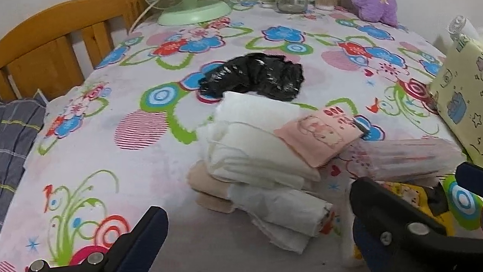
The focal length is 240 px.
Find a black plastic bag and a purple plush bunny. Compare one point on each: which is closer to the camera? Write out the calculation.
Black plastic bag: pixel (274, 78), depth ≈ 21.8 cm
Purple plush bunny: pixel (374, 1), depth ≈ 45.3 cm
Depths: 21.8 < 45.3
Closer to the camera: black plastic bag
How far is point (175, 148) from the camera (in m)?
0.184
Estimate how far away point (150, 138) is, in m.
0.192
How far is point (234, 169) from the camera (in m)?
0.133
